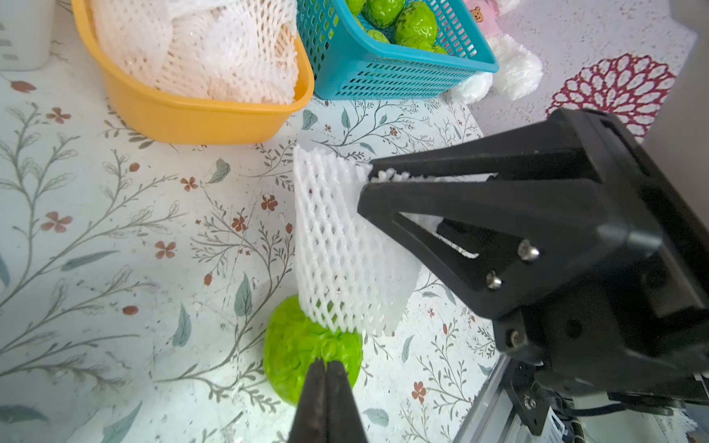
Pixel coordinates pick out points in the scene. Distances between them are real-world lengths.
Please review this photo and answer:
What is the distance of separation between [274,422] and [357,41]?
291 millimetres

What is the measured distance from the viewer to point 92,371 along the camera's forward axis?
0.14 meters

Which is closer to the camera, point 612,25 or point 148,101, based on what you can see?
point 148,101

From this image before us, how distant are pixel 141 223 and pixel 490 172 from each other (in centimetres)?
21.4

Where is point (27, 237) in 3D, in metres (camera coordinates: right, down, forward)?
(-0.191, 0.009, 0.138)

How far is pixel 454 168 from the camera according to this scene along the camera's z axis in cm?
12.2

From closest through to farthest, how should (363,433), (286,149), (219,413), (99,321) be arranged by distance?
(363,433)
(99,321)
(219,413)
(286,149)

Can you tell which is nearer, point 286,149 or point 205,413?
point 205,413

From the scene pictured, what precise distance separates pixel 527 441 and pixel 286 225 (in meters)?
0.36

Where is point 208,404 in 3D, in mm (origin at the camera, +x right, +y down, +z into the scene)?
(-95, 110, 164)

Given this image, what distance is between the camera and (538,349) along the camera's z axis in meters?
0.10

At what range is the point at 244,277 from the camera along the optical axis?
20.4cm

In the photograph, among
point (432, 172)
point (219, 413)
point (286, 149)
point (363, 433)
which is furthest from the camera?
point (286, 149)

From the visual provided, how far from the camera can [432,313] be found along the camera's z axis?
314 mm

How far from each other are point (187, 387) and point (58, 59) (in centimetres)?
23.8

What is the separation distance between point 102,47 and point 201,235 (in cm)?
12.5

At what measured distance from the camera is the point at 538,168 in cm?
11.4

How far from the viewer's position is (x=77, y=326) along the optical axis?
0.14 m

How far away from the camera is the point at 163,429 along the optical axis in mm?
147

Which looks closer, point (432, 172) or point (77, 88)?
point (432, 172)

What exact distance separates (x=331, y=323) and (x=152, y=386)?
0.374 ft

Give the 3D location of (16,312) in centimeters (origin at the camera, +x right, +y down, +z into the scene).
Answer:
(-18.2, 4.6, 12.6)

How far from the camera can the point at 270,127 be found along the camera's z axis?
0.22 metres
